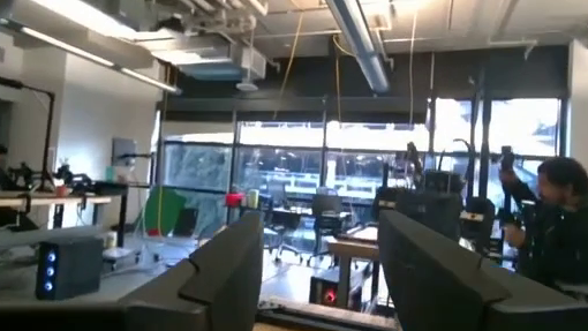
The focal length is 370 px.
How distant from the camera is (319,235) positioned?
4431 millimetres

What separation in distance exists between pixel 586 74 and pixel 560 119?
0.516 meters

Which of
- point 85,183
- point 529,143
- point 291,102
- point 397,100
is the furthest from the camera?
point 291,102

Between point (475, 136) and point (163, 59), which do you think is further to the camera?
point (163, 59)

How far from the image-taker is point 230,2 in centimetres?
414.6

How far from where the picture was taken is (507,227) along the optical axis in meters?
2.059

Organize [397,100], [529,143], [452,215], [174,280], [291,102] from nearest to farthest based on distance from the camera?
[174,280]
[452,215]
[529,143]
[397,100]
[291,102]

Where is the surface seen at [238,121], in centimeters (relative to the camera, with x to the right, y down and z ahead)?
(-82.5, -64.3, 548.9)

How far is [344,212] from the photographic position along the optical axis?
4536 millimetres

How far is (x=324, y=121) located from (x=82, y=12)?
9.959 feet

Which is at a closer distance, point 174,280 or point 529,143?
point 174,280

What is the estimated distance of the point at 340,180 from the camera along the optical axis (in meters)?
4.858

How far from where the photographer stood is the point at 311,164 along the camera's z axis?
5.027 m

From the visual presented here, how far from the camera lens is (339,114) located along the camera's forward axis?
5.026 m

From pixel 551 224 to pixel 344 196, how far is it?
2961mm

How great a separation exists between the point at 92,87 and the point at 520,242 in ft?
15.881

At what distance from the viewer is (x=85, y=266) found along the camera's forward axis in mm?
3312

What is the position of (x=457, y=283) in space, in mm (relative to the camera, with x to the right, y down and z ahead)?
(29, 21, 67)

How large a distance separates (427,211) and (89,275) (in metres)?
3.559

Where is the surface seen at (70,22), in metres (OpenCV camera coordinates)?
(-2.554, -1.635, 4.199)

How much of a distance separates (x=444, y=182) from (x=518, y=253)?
1707mm

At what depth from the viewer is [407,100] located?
15.615ft

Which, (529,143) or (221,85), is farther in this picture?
(221,85)
